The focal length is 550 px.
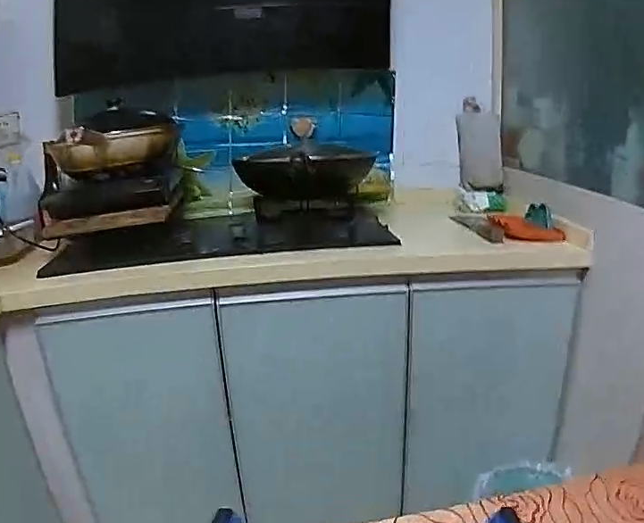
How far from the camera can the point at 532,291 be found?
1.08 m

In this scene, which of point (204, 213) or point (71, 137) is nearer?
point (71, 137)

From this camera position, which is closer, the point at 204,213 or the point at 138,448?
the point at 138,448

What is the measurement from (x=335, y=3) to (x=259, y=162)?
1.679 feet

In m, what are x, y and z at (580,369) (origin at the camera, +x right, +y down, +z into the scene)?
(0.567, 0.218, 1.101)

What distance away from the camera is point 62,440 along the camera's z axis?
1043 mm

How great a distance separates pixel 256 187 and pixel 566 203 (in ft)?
2.26

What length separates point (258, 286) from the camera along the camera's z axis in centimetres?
101.7

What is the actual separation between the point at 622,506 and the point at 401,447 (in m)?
0.71

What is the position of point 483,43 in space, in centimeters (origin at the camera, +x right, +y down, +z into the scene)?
(44.8, -65.8, 147.6)

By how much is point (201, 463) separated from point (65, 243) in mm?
670

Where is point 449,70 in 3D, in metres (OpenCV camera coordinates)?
(0.349, -0.561, 1.491)

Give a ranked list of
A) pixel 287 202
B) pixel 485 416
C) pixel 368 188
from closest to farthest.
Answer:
pixel 485 416
pixel 287 202
pixel 368 188

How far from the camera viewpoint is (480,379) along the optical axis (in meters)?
1.12

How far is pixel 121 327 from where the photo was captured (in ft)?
3.27

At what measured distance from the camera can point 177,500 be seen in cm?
111.4

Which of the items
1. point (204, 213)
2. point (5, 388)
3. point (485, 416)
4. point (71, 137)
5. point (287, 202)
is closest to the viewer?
point (5, 388)

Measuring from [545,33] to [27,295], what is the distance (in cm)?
128.5

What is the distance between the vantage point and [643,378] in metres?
0.88

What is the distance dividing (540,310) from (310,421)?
53.8 cm

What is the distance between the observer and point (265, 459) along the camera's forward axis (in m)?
1.11

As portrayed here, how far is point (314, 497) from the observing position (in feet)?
3.79
